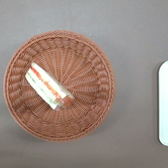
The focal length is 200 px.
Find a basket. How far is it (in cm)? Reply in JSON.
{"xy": [89, 117], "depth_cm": 57.5}
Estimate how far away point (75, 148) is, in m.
0.63
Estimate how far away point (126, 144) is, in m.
0.64
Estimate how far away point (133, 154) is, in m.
0.65
